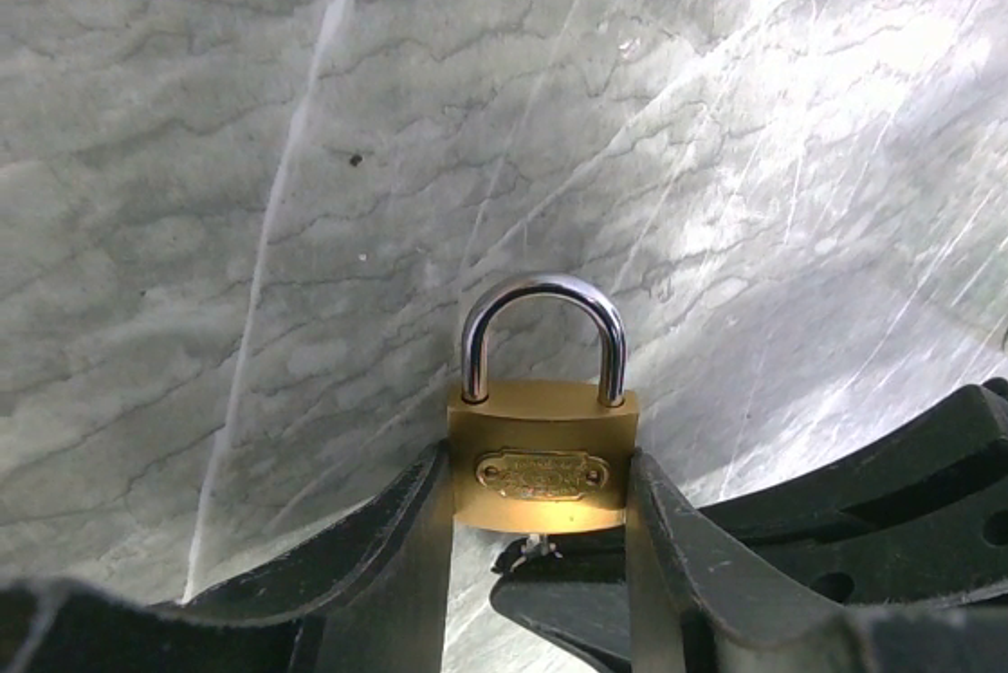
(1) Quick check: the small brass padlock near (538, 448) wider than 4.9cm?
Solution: no
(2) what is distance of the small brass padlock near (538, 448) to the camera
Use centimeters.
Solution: Roughly 13.7cm from the viewpoint.
